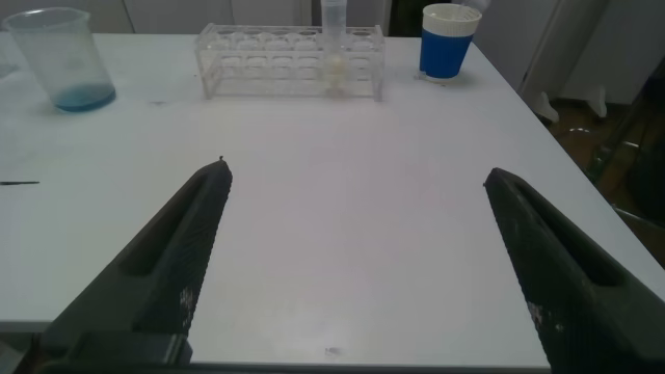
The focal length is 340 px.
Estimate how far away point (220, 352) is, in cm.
21.3
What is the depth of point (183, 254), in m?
0.085
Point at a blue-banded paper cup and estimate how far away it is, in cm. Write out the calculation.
Position in the image: (451, 20)
Edges: (422, 42), (469, 45)
Span in the image = √((469 − 422)² + (45 − 42)²) = 47 px
Physical span ≈ 6.2 cm
Distance from the camera = focal length × physical span / span in the image = 340 × 6.2 / 47 = 44.9 cm
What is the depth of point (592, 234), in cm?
28.8
